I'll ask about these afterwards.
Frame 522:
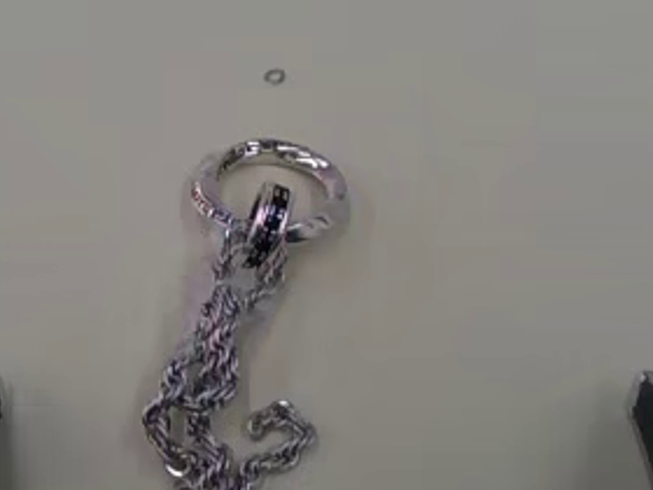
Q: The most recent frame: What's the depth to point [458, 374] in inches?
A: 4.3 inches
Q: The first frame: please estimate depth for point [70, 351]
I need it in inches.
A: 4.2 inches
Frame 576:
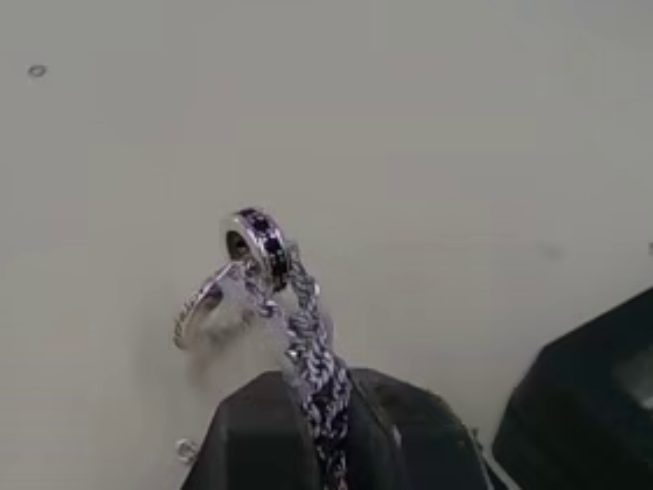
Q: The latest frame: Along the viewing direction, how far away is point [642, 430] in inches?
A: 4.1 inches
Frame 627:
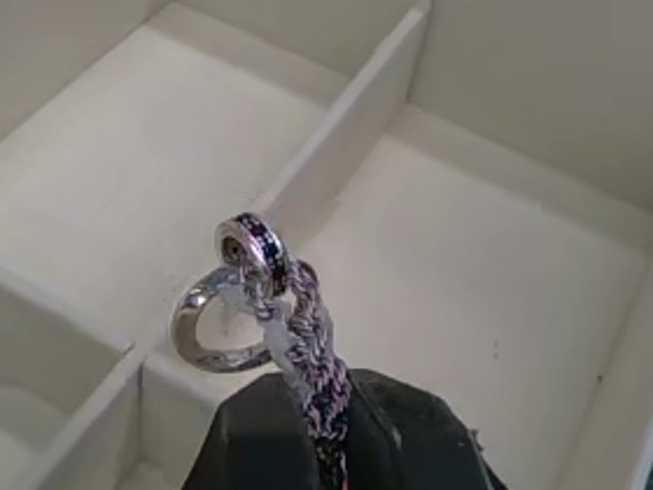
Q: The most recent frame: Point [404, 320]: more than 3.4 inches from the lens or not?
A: Yes
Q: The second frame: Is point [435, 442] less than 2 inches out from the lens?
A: No
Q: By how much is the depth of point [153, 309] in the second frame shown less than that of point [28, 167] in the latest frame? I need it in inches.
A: 3.8 inches
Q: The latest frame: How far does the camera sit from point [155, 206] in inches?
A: 8.9 inches
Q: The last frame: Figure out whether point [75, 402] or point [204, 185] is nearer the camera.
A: Point [75, 402]
